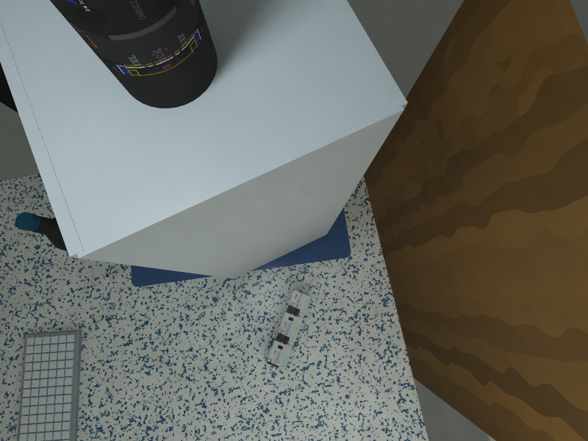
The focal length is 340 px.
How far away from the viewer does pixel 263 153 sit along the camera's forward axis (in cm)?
25.2

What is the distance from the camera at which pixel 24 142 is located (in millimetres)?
1689

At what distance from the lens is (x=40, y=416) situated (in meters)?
0.781

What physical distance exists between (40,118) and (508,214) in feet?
2.178

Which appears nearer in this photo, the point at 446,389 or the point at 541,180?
the point at 541,180

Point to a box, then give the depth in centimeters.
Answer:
[288, 330], 79.7 centimeters

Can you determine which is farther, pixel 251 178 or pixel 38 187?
pixel 38 187

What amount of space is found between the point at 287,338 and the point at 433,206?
496mm

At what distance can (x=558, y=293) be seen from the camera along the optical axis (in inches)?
20.43

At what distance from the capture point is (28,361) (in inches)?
31.63

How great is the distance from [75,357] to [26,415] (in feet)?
0.523

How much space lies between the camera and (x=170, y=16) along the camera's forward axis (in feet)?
0.618

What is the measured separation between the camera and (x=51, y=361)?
0.803m

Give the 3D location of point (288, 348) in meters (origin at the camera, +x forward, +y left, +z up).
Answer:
(0.789, 0.013, -0.296)

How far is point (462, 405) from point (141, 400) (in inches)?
32.89

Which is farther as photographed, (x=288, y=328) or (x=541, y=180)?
(x=288, y=328)

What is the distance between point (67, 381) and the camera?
79.5 cm

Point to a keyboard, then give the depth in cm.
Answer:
[50,386], 79.6 cm

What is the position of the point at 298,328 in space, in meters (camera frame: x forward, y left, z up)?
(0.797, -0.009, -0.253)
